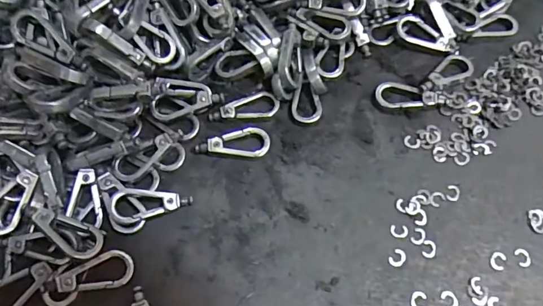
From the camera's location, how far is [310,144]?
8.44 inches

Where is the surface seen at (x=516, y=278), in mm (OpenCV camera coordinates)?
(108, 55, 184)

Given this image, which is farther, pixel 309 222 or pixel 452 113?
pixel 452 113

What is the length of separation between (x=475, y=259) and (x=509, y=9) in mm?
154

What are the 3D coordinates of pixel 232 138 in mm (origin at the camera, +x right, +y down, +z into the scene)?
(-20, -7, 213)

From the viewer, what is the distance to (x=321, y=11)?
229 mm

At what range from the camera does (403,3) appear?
24.0 centimetres

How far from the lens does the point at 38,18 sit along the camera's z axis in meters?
0.195

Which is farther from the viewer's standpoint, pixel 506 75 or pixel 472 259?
pixel 506 75

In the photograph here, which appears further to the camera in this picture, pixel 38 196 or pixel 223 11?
pixel 223 11

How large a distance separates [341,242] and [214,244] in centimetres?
5.9

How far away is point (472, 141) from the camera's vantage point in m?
0.212

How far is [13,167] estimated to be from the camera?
0.652ft

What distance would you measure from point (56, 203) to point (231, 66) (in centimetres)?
11.0

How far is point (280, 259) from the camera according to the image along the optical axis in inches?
7.53

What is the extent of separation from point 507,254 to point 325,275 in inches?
3.27

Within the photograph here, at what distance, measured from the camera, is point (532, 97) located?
22.0cm

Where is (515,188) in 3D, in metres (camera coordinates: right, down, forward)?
(0.118, 0.017, 0.202)

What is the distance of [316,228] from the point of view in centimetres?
19.6

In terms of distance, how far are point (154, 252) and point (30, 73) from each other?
0.334ft

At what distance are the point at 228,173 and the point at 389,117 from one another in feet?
0.292
